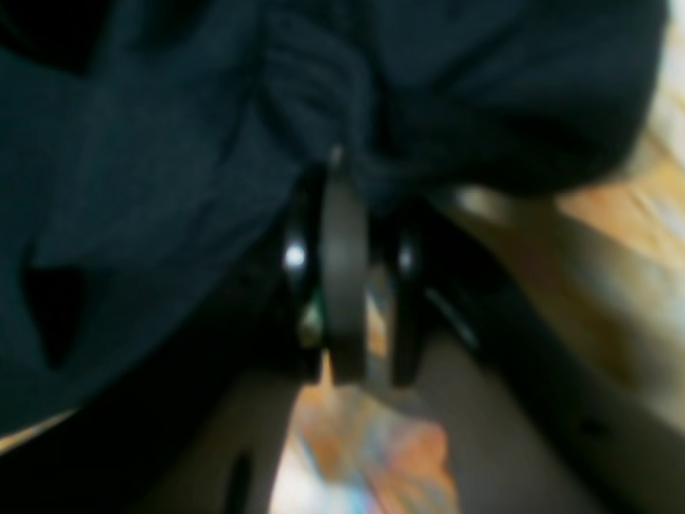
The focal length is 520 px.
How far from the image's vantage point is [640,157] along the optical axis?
8.8 centimetres

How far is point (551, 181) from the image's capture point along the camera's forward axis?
0.307 ft

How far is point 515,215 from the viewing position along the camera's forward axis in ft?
0.321

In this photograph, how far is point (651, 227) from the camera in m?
0.091

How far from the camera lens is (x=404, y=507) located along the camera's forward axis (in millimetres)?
127

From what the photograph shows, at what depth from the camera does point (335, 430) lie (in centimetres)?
13.0

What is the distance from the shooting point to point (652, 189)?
0.089 meters

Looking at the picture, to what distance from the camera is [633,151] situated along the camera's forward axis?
8.8 cm
